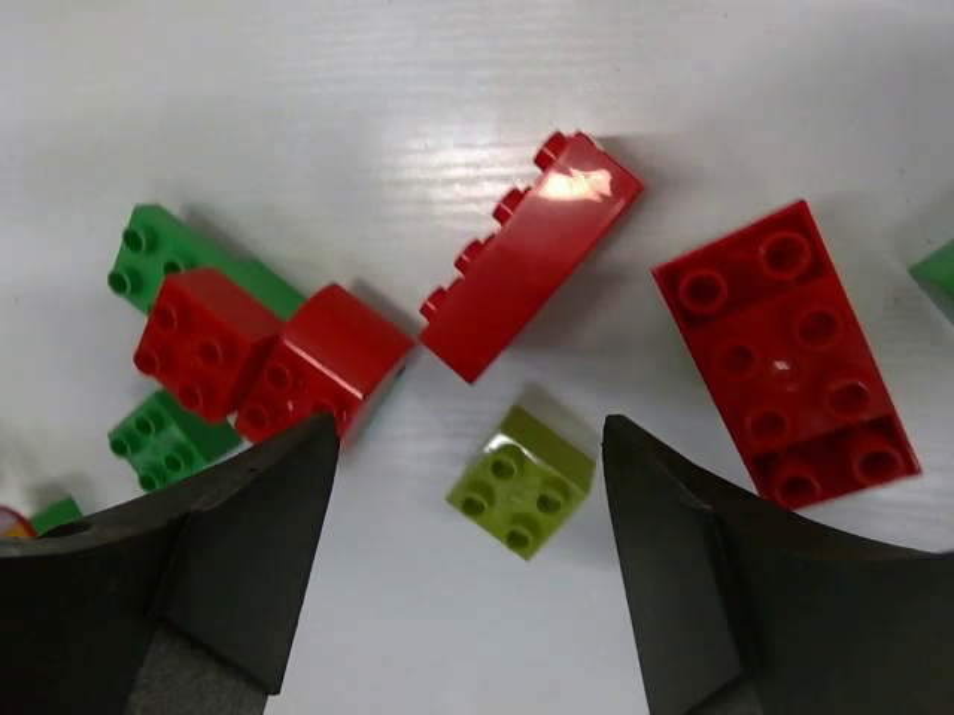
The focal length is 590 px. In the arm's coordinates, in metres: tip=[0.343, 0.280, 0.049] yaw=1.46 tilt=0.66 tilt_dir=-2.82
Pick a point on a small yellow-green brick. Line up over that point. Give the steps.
Small yellow-green brick: at (522, 477)
Where the gripper would land: (506, 386)
Gap right in the image: about 0.011 m
Gap up in the image: about -0.020 m
Image right, in the arm's axes = (cos(yaw), sin(yaw)) = (cos(1.46), sin(1.46)) = (0.111, 0.994)
Image up, in the arm's axes = (-sin(yaw), cos(yaw)) = (-0.994, 0.111)
Move = gap right * image right + gap up * image up = 0.011 * (0.111, 0.994) + (-0.020) * (-0.994, 0.111) = (0.021, 0.009) m
Goal = tip + move = (0.343, 0.280) + (0.021, 0.009) = (0.364, 0.289) m
Distance to move = sqrt(0.021^2 + 0.009^2) = 0.023 m
Lined up to begin with (within 0.02 m)? 0.023 >= 0.02, so no
